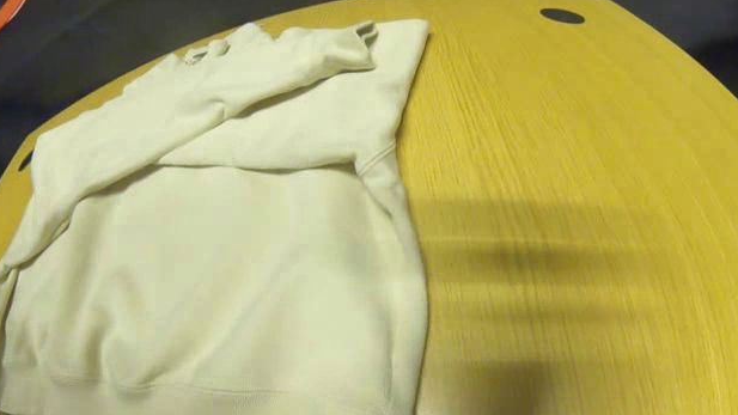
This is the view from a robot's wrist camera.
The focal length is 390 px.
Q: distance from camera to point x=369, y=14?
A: ~43.9 cm
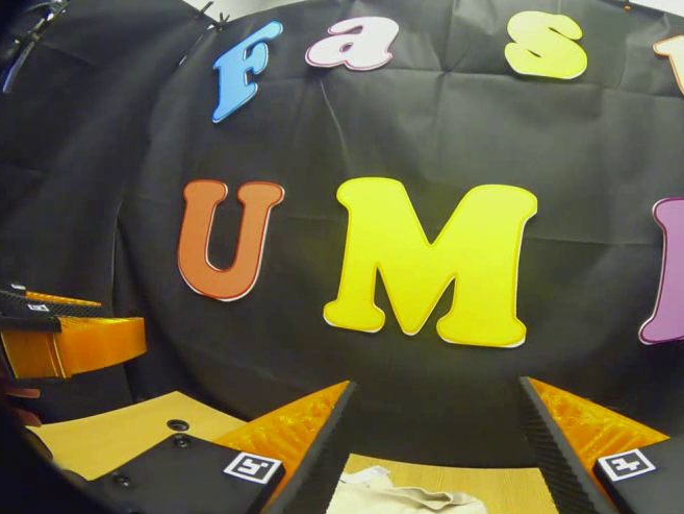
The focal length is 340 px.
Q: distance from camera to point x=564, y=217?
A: ~45.0 cm
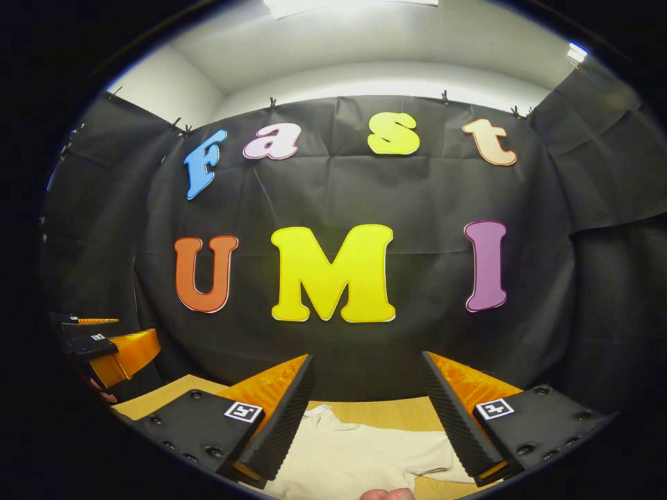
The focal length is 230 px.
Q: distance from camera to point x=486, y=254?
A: ~55.1 cm
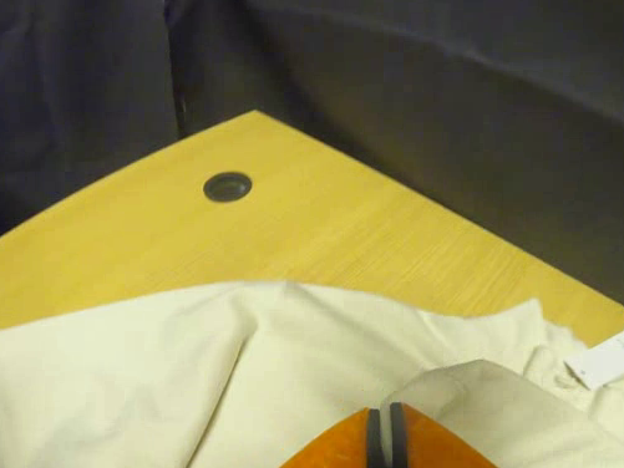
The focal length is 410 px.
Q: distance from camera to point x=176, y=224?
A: ~41.5 cm
